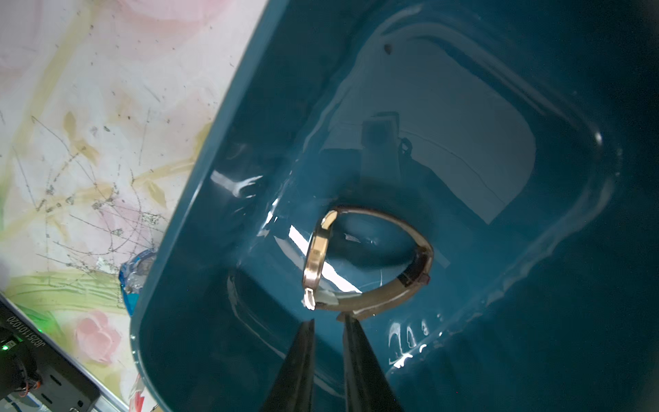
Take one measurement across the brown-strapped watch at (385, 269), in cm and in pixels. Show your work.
Physical size ≈ 6.8 cm
Endpoints: (306, 255), (429, 278)
Apparent size = √((429 − 306)² + (278 − 255)²) = 125 px
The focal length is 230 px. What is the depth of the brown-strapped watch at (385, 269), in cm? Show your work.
Distance from the camera = focal length × physical size ÷ apparent size = 230 × 6.8 ÷ 125 = 12.5 cm
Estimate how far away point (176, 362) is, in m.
0.129
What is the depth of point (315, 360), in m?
0.170
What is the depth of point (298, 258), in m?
0.155
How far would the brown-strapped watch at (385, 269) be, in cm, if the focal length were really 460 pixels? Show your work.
Distance from the camera = focal length × physical size ÷ apparent size = 460 × 6.8 ÷ 125 = 25.0 cm
